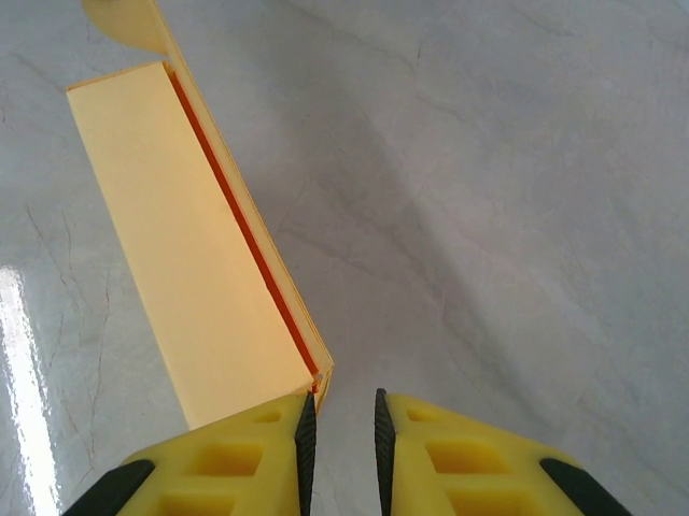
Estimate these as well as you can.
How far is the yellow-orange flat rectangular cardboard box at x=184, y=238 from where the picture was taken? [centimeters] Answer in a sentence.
I'd estimate 14.5cm.

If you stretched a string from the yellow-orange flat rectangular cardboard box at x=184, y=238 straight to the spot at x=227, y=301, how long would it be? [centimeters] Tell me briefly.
roughly 2.8cm

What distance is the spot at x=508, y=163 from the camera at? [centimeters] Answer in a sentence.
Its depth is about 29.7cm.

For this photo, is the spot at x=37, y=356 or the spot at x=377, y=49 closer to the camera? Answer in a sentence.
The spot at x=37, y=356 is the nearer one.

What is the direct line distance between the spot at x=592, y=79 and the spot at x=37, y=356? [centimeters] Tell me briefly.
Straight line: 42.8cm.

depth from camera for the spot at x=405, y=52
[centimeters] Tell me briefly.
32.7cm, roughly.

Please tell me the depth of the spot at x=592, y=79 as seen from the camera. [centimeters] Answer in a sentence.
I'd say 33.4cm.

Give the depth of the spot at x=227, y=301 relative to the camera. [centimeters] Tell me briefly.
Looks like 13.8cm.

